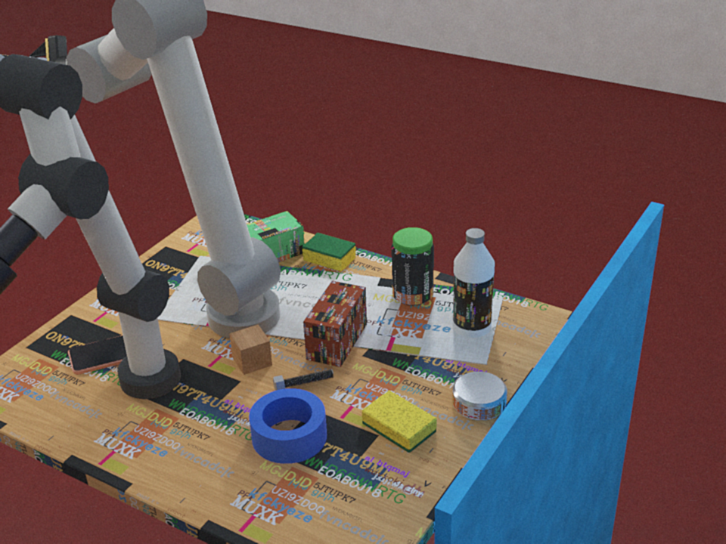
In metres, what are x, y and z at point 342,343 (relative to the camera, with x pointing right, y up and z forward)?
(-0.034, -0.118, 1.655)

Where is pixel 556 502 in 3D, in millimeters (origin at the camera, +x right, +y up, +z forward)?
(292, -348, 1505)

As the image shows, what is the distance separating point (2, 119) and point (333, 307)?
10.711ft

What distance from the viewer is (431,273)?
70.34 inches

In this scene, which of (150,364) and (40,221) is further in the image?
(150,364)

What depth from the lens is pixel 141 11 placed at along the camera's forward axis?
1485 millimetres

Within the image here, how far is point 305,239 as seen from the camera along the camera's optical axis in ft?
6.61

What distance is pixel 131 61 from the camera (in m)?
1.62

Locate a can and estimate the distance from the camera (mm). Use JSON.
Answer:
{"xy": [479, 396], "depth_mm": 1550}

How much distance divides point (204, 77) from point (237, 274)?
326.7 cm

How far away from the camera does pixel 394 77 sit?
469.3cm

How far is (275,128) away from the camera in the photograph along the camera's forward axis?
14.049 feet

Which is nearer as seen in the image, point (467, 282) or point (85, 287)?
point (467, 282)

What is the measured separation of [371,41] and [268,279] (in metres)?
3.56

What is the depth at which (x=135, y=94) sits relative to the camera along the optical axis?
4629mm

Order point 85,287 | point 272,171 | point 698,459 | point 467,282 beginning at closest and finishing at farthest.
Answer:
1. point 467,282
2. point 698,459
3. point 85,287
4. point 272,171

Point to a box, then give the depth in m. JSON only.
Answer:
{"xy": [335, 323], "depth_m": 1.635}

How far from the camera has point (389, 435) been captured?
1516mm

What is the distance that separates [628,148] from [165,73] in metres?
2.83
